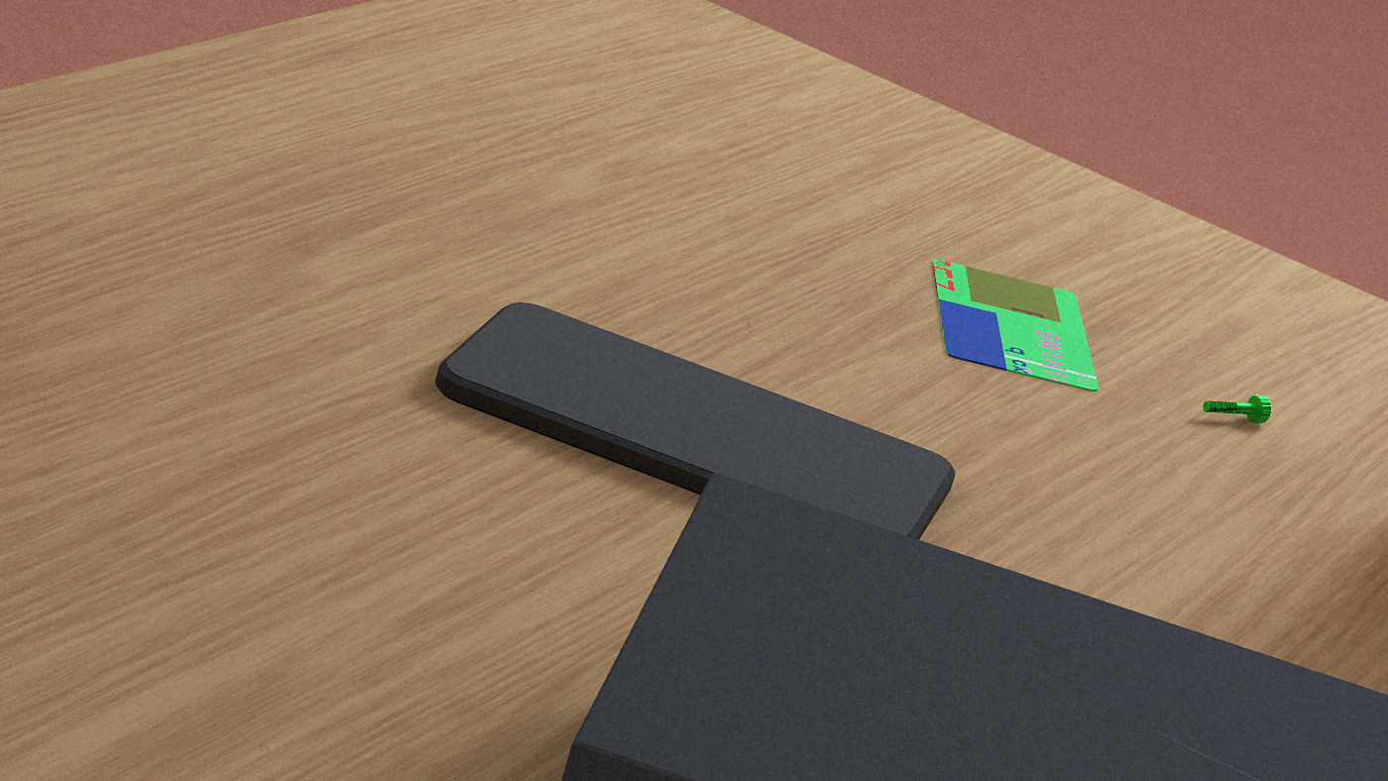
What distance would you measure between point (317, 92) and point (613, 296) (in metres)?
0.166

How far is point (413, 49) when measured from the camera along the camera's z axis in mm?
1257

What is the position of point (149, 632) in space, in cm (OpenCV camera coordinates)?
(-13.6, 6.1, 82.5)

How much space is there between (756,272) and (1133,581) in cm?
20.8

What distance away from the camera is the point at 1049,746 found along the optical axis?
75.6 centimetres

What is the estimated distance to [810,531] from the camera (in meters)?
0.825

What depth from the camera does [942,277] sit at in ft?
3.879

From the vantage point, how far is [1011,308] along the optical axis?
1.172 meters

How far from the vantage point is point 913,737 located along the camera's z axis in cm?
74.4

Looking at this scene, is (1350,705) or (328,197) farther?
(328,197)

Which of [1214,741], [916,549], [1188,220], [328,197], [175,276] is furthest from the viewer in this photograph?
[1188,220]

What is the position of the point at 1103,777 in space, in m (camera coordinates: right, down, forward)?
(0.093, 0.088, 0.750)

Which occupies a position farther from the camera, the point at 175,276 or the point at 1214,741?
the point at 175,276

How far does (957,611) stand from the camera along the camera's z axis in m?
0.806

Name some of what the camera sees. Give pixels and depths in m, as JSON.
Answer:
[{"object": "phone", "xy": [686, 419], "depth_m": 1.000}]

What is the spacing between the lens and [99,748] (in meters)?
0.772

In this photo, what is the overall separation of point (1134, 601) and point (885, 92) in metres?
0.417

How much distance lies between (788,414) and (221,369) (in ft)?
0.580
